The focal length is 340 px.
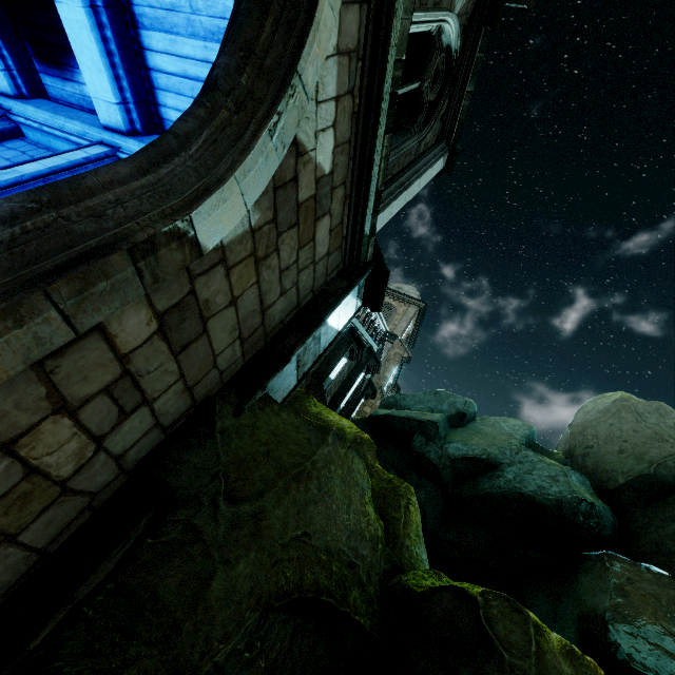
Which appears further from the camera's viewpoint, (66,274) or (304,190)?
(304,190)

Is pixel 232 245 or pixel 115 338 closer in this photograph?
pixel 115 338

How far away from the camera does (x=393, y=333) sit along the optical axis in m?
24.8

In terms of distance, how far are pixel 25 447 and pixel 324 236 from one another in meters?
3.16

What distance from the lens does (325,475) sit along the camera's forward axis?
3.05m

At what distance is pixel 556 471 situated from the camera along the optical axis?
11094 mm

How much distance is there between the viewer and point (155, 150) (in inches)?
78.7

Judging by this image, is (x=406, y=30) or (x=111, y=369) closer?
(x=111, y=369)

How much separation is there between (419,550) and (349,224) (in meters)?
3.83

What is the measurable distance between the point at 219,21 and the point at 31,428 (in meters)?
4.92

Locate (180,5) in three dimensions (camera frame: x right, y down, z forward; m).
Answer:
(-1.97, -4.16, 4.23)

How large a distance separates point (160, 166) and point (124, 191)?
294 millimetres

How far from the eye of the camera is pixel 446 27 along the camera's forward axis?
21.3 ft

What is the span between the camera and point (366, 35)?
3.02 m

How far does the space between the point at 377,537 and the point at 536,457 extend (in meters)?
11.0

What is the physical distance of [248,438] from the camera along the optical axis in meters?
2.96

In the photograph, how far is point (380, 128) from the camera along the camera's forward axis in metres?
3.63

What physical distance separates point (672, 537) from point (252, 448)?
12.1 metres

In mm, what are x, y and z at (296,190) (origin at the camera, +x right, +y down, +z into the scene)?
(-371, -1343, 3080)

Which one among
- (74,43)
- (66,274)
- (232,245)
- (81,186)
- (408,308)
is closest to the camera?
(66,274)

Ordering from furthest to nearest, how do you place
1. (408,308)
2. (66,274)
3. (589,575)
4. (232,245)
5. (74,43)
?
(408,308)
(589,575)
(74,43)
(232,245)
(66,274)

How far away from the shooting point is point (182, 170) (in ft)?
6.78

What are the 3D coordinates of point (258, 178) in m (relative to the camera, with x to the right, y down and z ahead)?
(-0.58, -1.16, 2.47)
